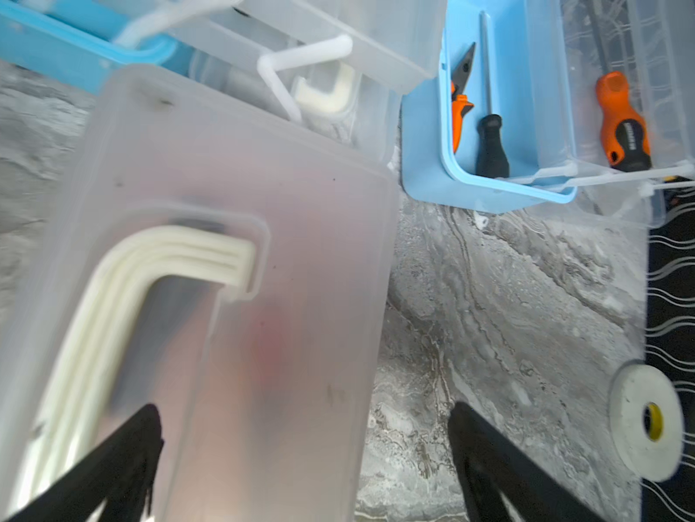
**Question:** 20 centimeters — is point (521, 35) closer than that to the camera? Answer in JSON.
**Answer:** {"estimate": false}

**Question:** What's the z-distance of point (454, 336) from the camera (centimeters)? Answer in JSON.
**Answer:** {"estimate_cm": 32.1}

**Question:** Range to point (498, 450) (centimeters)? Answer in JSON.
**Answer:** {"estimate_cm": 8.1}

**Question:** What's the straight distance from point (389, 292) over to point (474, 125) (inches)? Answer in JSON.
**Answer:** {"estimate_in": 8.9}

